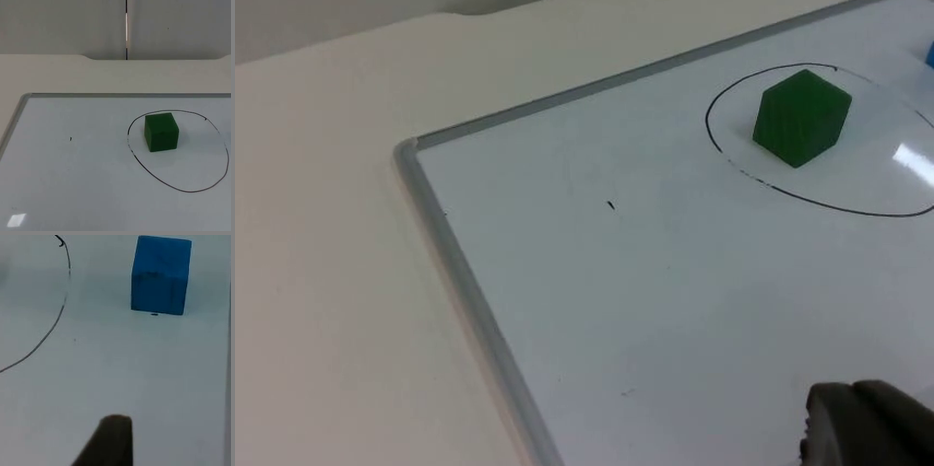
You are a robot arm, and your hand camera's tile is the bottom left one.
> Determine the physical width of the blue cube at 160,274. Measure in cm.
4.8cm
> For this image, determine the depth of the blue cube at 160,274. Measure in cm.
44.5cm
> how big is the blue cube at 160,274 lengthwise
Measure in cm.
7.1cm
